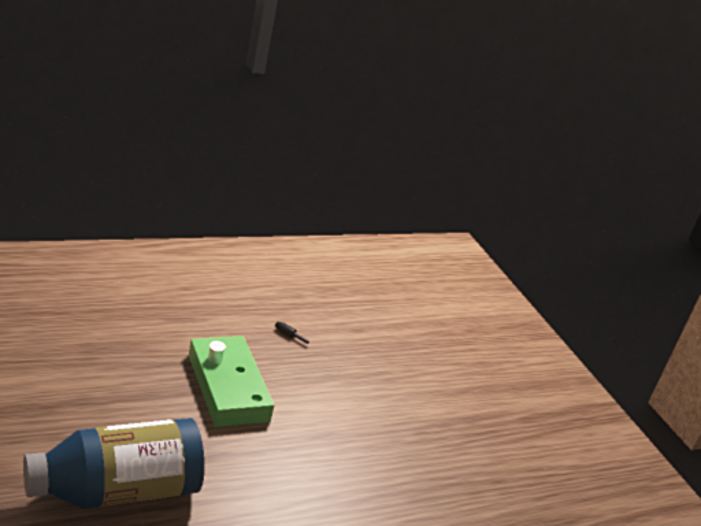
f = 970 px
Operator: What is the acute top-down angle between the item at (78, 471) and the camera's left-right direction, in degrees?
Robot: 23
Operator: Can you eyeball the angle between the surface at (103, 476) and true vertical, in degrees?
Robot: 32
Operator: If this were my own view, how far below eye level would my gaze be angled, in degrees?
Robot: 31
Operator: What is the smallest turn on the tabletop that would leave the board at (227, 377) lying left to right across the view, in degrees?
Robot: 69
